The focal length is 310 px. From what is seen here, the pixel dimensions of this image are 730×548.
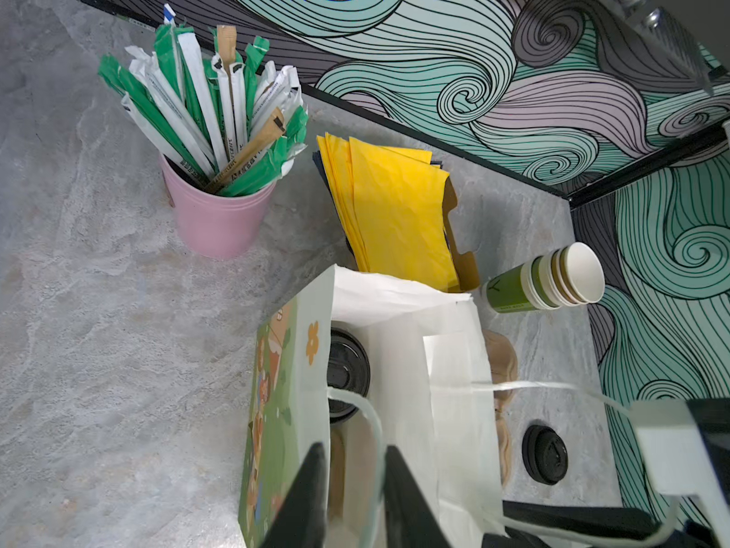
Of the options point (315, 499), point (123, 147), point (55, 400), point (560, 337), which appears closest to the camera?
point (315, 499)

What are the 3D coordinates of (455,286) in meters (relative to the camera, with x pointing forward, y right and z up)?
(0.540, 0.156, -0.021)

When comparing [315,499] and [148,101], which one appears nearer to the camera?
[315,499]

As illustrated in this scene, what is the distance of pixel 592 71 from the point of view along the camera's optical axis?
562mm

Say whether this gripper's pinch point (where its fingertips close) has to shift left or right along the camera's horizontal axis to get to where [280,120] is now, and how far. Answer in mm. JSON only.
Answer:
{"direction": "left", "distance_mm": 60}

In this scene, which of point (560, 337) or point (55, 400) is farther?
point (560, 337)

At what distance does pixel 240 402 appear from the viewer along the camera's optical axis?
1.218 feet

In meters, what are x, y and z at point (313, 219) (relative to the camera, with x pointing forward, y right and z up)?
(0.483, -0.082, 0.079)

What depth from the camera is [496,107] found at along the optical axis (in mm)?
631

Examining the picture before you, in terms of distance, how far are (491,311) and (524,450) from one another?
0.771 feet

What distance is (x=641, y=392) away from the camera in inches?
27.64

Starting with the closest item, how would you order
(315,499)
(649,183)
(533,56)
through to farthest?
(315,499)
(533,56)
(649,183)

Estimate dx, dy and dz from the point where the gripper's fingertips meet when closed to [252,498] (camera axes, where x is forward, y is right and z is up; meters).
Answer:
(0.205, -0.108, -0.157)

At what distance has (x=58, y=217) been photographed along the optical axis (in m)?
0.336

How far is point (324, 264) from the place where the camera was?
47.1 centimetres

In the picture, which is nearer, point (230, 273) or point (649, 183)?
point (230, 273)

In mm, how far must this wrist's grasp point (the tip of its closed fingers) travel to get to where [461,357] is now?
159

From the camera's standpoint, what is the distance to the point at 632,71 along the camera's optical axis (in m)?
0.559

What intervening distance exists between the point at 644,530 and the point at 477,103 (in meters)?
0.638

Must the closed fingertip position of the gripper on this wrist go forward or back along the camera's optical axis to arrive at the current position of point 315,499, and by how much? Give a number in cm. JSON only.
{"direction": "back", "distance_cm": 2.3}

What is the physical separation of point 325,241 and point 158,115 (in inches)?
10.73

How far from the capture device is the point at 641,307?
0.729 metres

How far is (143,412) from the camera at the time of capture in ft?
1.068

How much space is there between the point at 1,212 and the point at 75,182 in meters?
0.071

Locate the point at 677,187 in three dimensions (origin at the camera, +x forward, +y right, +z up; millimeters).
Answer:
(707, 684, 176)

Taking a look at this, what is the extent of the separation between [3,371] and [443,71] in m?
0.707

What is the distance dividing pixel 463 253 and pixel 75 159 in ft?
1.985
